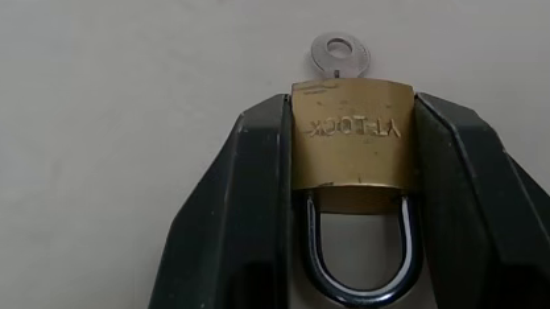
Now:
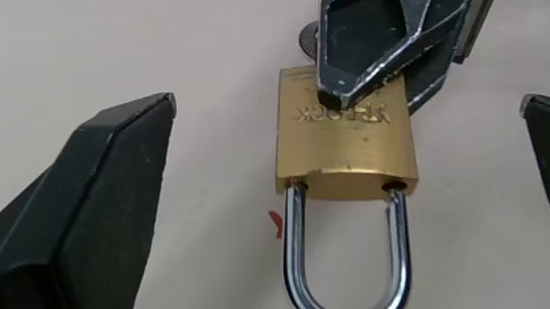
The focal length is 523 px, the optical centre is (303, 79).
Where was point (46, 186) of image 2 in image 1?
on the gripper
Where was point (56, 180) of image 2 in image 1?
on the gripper
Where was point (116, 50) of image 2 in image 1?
out of view
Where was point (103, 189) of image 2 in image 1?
on the gripper
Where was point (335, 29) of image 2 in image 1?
moved
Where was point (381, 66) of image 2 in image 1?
moved
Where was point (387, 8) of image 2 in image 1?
moved
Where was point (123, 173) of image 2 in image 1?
on the gripper
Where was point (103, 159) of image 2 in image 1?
on the gripper
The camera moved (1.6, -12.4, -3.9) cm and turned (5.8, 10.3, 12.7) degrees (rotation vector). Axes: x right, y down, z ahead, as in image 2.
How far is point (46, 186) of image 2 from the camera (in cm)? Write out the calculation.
In image 1: it moves with the camera, so can't triangulate
Depth by eye ≈ 6.7 cm
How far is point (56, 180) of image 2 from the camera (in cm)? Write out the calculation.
In image 1: it moves with the camera, so can't triangulate
Depth by eye ≈ 6.7 cm
